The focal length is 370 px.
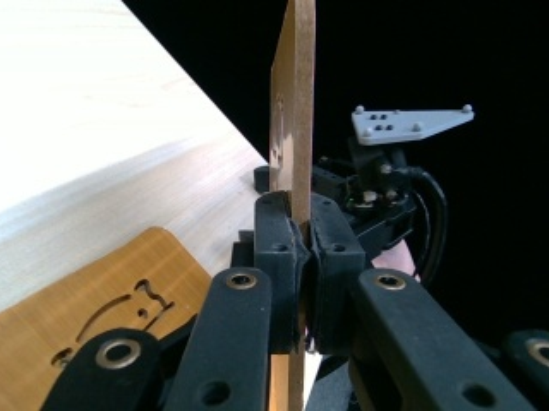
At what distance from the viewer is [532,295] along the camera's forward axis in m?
1.007

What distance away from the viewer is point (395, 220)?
0.259 meters

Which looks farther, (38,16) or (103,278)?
(38,16)

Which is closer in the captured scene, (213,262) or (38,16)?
(213,262)

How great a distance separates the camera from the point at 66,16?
0.306 m

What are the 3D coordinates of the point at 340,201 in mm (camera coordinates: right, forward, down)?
(53, 303, -4)

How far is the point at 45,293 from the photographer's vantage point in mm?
168

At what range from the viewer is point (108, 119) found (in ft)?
0.889

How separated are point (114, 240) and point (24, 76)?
0.428 ft

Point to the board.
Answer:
(292, 103)

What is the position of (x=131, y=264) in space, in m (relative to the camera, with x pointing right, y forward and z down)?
(-0.080, 0.204, 0.033)

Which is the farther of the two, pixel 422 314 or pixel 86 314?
pixel 86 314

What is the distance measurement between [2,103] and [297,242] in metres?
0.223

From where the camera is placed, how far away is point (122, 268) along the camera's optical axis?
19.9cm

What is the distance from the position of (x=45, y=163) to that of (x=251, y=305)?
0.200 metres

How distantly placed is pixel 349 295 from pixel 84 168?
207 mm

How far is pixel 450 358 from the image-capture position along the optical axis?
54 millimetres

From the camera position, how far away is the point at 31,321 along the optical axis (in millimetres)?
155
